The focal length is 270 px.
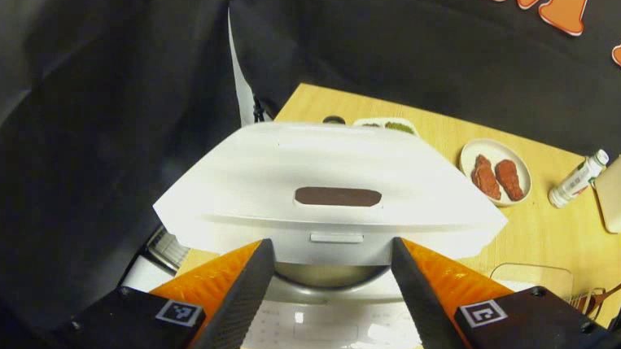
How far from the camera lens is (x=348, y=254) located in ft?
0.529

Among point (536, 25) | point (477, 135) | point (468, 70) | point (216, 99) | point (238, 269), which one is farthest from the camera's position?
point (216, 99)

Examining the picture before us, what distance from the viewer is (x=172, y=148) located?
81.4cm

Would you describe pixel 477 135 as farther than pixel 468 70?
Yes

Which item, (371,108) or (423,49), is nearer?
(423,49)

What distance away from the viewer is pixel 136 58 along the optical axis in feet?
1.657

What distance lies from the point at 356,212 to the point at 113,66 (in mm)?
660

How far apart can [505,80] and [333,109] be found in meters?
0.474

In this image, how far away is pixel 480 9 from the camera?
374 millimetres

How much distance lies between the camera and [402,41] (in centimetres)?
55.1

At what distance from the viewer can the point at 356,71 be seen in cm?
70.0

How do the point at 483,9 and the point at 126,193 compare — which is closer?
the point at 483,9

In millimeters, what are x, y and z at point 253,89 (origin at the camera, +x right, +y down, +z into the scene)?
(-236, -381, 982)

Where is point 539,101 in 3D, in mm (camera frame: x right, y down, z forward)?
(601, -194, 461)

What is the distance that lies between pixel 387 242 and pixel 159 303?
131 millimetres

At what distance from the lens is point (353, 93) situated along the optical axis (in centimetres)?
76.7

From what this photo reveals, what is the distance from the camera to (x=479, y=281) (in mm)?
89

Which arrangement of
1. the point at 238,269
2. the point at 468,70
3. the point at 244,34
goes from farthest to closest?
1. the point at 244,34
2. the point at 468,70
3. the point at 238,269

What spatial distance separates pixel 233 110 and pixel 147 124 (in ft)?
1.708

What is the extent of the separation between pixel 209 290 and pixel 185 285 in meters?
0.012

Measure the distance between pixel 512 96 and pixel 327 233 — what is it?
67.3 centimetres

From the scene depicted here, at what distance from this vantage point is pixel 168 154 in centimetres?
79.7

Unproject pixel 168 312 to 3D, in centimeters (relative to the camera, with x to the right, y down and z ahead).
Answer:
(-5.1, 5.7, 7.0)
